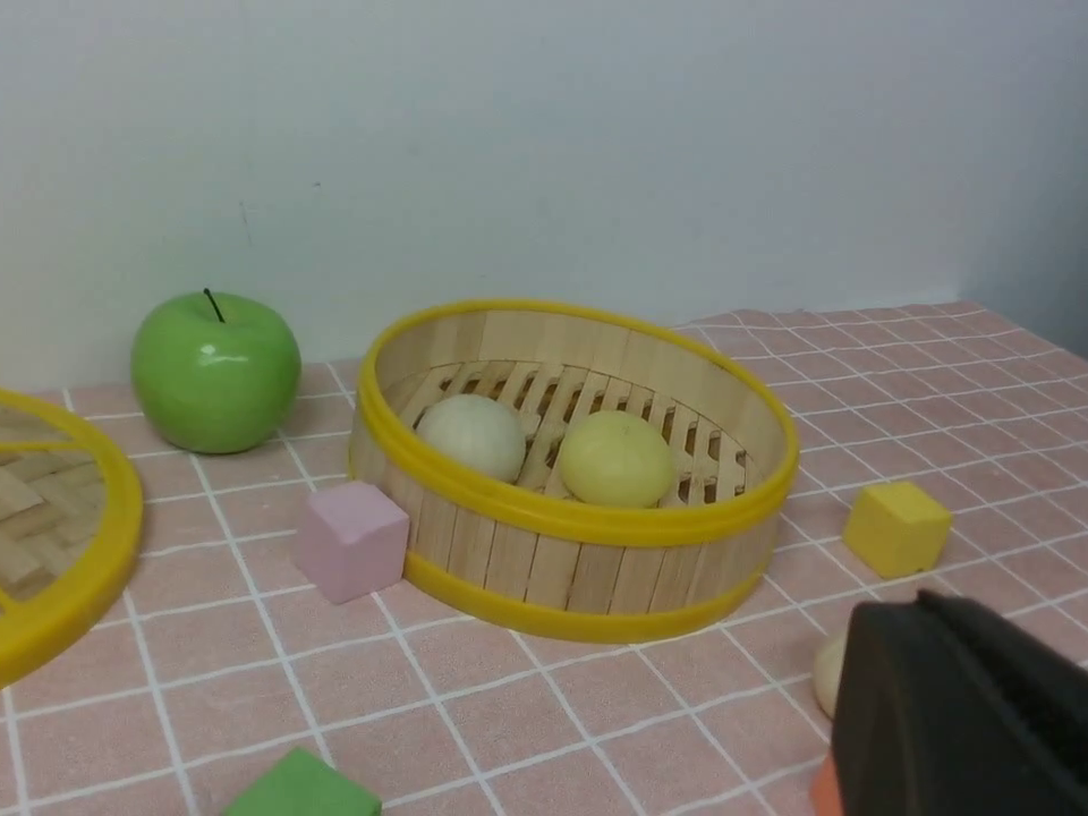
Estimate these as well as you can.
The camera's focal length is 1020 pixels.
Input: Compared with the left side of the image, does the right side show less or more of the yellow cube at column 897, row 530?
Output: More
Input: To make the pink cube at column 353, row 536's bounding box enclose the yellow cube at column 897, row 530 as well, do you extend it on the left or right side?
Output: Right
